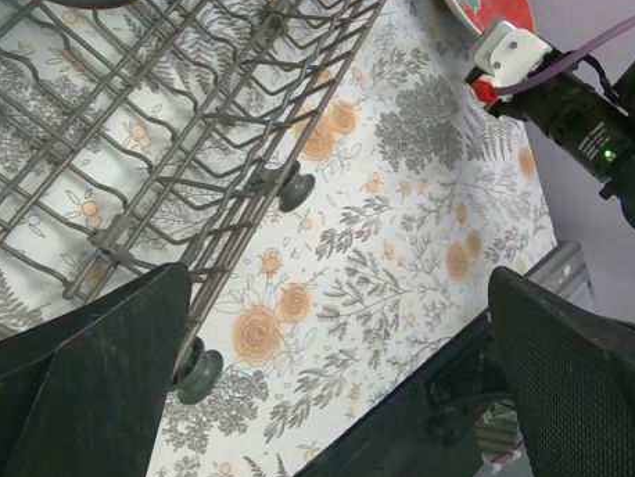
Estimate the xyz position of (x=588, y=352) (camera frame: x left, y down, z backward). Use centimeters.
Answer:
(-4.4, 1.9, -8.7)

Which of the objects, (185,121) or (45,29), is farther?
(185,121)

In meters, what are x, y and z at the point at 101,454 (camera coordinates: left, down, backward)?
(0.039, 0.039, -0.101)

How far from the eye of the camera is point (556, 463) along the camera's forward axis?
10.1 centimetres

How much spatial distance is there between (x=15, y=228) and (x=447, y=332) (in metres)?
0.40

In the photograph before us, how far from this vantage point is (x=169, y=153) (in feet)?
1.14

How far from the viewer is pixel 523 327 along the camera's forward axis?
0.391 ft

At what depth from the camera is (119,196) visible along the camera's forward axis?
1.073 feet

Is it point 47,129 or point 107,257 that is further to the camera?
point 107,257

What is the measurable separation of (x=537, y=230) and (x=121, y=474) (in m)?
0.67

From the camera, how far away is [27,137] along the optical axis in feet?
1.02

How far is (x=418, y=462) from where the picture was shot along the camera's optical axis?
19.63 inches

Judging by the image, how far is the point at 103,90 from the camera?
343mm

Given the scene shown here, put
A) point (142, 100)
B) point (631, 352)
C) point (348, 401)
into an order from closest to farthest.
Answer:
point (631, 352)
point (142, 100)
point (348, 401)

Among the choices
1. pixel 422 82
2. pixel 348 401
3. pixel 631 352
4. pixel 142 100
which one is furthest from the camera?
pixel 422 82

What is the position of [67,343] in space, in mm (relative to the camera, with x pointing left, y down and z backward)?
(41, 17, -91)

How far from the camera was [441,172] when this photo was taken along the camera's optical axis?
0.57m

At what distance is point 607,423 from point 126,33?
362 millimetres

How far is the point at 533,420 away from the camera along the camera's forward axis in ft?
0.37

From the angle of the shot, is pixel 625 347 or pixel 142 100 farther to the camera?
pixel 142 100

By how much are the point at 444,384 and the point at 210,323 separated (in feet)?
0.85

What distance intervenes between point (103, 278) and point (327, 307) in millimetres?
183
